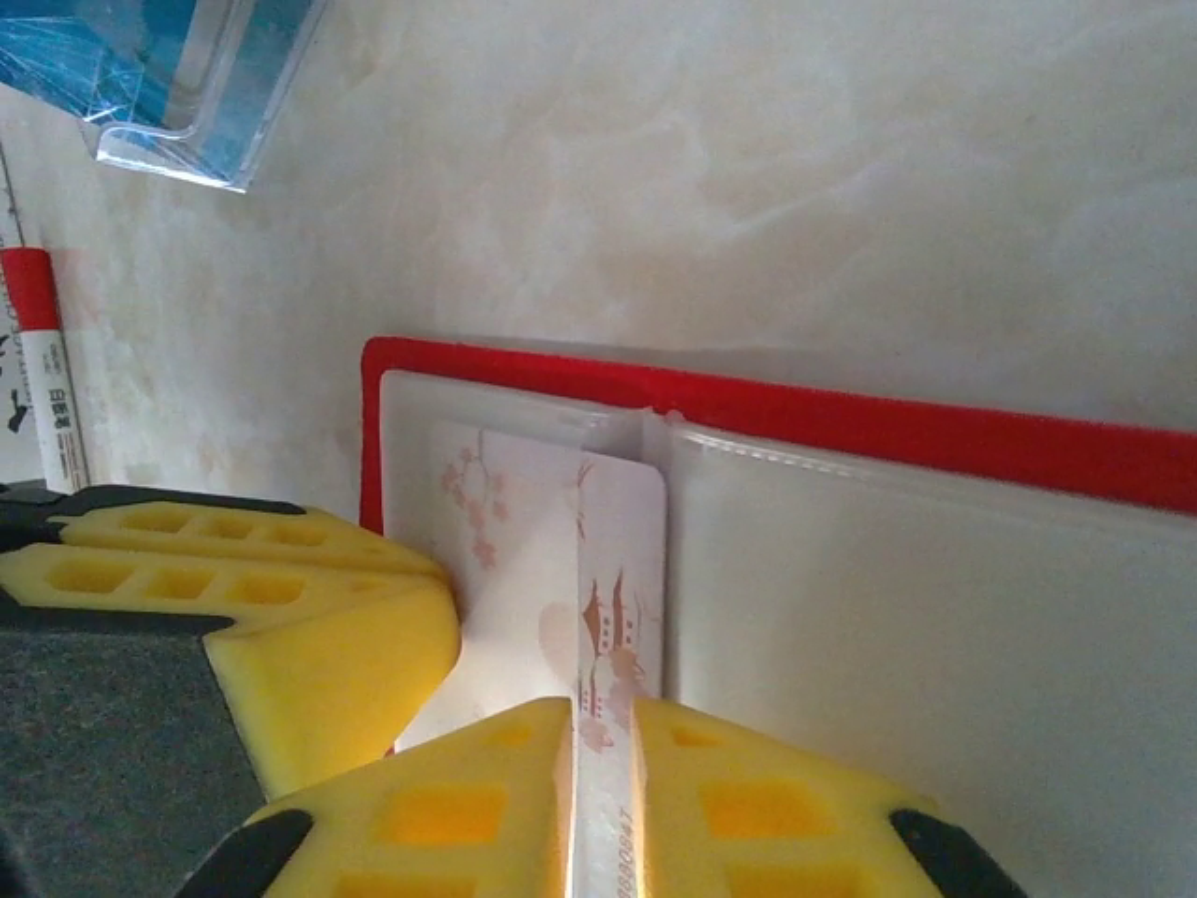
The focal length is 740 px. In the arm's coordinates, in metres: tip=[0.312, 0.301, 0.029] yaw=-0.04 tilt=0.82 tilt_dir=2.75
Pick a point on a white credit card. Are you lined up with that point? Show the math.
White credit card: pixel (547, 532)
Spot straight below the gripper: (663, 701)
Offset right in the image: about -0.024 m
Offset up in the image: about 0.020 m
Image right, in the arm's axes = (cos(yaw), sin(yaw)) = (cos(-0.04), sin(-0.04)) = (0.999, -0.040)
Image up, in the arm's axes = (-sin(yaw), cos(yaw)) = (0.040, 0.999)
Move = offset right * image right + offset up * image up = -0.024 * (0.999, -0.040) + 0.020 * (0.040, 0.999) = (-0.023, 0.021) m
Goal = tip + move = (0.312, 0.301) + (-0.023, 0.021) = (0.289, 0.322) m
Distance to move = sqrt((-0.023)^2 + 0.021^2) = 0.031 m
Lined up (within 0.02 m)? 0.031 >= 0.02, so no
